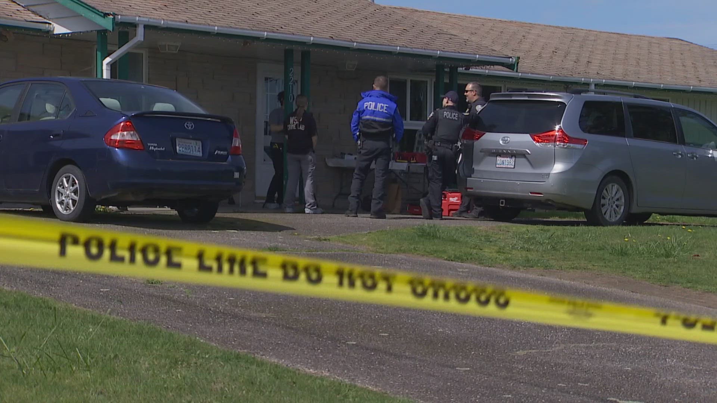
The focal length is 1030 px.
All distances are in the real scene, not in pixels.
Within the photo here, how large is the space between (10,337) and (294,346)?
156cm

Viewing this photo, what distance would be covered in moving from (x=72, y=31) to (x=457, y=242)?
600 cm

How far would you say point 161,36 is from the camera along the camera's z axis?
1423 centimetres

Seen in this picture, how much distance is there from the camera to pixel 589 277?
955cm

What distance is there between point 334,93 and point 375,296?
1319cm

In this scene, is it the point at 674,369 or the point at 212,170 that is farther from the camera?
the point at 212,170

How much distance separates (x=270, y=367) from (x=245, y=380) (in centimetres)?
31

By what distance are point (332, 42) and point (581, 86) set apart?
7635 mm

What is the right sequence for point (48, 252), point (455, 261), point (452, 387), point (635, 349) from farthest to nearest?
point (455, 261) > point (635, 349) > point (452, 387) > point (48, 252)

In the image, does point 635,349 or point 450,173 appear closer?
point 635,349

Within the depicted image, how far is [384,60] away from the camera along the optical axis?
16.9 metres

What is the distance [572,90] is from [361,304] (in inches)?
267

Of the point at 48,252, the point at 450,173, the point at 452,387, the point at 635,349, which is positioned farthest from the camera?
the point at 450,173

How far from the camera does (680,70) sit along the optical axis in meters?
23.1

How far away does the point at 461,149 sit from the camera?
1344 cm

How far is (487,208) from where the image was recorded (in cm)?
1420

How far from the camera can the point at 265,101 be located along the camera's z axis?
17.0 metres

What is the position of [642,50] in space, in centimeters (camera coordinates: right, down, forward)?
(685, -365, 2481)

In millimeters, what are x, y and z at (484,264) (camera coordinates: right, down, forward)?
(1207, 597, 9812)

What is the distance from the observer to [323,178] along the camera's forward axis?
17562mm

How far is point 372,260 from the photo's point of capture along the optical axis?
356 inches

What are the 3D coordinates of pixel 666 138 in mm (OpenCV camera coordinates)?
(4090, -831, 13656)

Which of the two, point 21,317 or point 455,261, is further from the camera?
point 455,261
